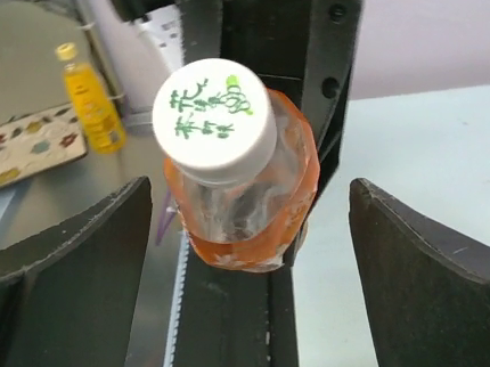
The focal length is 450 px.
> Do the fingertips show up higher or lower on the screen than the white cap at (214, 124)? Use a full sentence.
In the photo, the fingertips appear lower than the white cap at (214, 124).
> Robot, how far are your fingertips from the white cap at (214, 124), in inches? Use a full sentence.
Distance from the claw tips to the white cap at (214, 124) is estimated at 1.8 inches.
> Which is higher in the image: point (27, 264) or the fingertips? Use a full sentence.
In the image, the fingertips appear higher than point (27, 264).
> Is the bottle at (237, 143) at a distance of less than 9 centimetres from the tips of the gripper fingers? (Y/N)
Y
